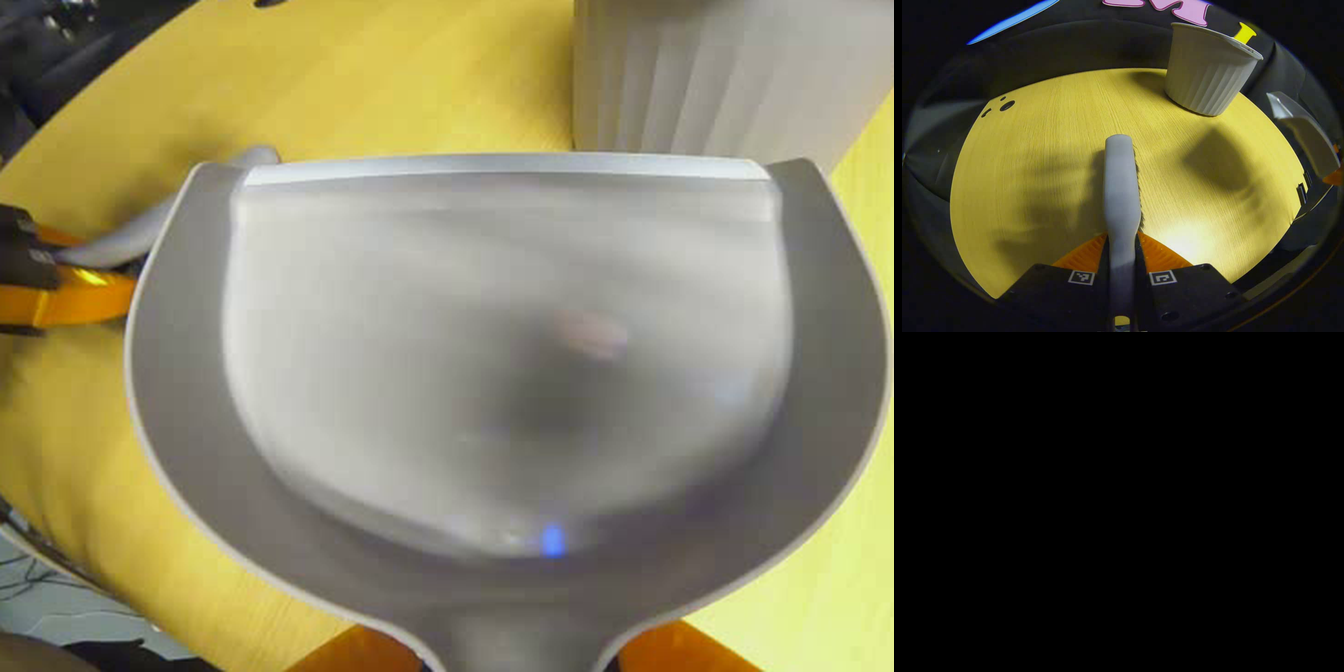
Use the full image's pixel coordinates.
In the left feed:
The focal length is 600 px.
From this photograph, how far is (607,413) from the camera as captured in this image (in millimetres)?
151

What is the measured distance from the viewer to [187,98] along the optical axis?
0.51 m

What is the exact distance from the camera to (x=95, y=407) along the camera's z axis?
1.172 ft

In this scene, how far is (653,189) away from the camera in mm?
160

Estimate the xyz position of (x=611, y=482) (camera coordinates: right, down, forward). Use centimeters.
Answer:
(4.3, 4.4, 14.5)

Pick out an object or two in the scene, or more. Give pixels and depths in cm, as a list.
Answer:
- bin (741,13): 18.4 cm
- grey dustpan (511,353): 15.9 cm

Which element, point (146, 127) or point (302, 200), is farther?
point (146, 127)

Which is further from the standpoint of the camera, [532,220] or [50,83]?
[50,83]

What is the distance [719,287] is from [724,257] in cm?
1.1

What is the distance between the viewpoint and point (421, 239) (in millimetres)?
169

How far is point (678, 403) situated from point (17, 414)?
0.47 meters

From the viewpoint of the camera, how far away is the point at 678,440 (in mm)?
145

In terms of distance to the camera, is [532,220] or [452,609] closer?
[452,609]

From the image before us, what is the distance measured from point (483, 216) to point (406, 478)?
0.283 feet

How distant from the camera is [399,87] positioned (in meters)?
0.46

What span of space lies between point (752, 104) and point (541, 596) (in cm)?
25.6

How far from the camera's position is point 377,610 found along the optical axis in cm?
11.1

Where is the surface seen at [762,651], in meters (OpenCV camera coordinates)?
(0.158, 0.187, 0.229)
